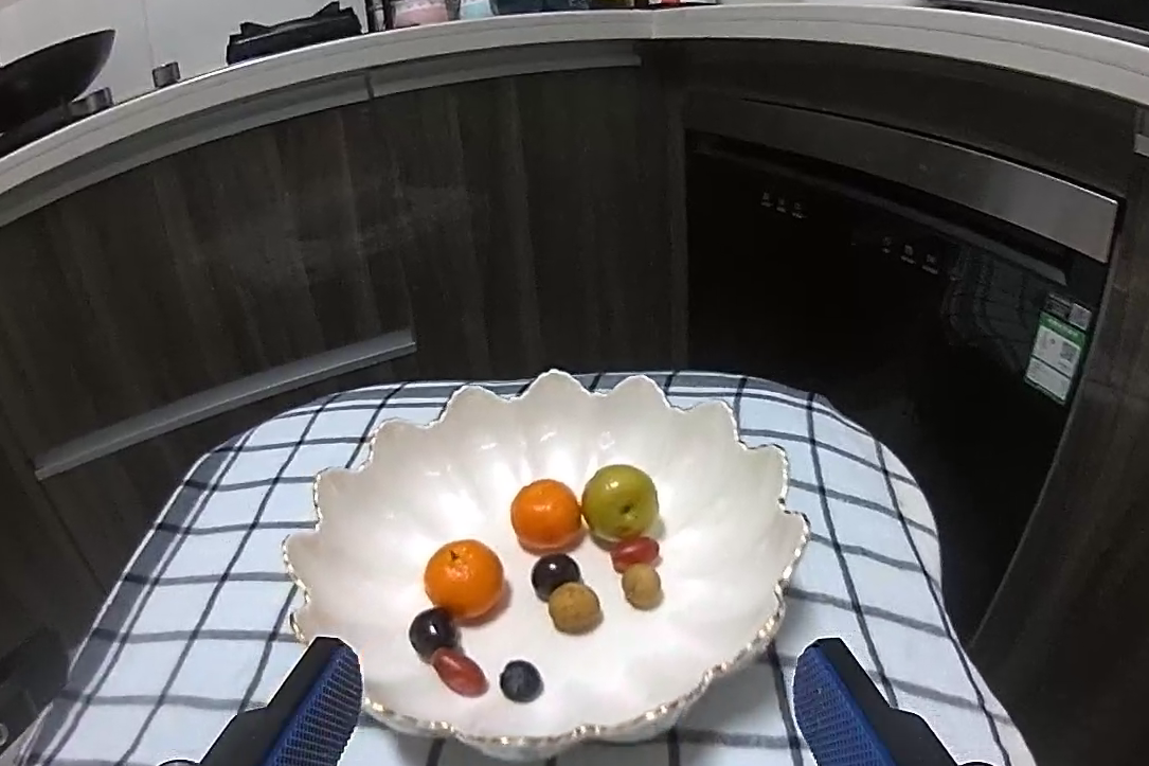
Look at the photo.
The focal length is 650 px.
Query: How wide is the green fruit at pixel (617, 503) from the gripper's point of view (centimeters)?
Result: Approximately 4.5 centimeters.
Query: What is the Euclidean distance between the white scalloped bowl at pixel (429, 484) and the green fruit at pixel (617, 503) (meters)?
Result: Looks like 0.133 meters.
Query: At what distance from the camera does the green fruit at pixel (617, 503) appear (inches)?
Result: About 15.1 inches from the camera.
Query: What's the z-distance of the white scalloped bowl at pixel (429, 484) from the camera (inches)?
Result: Maybe 17.0 inches.
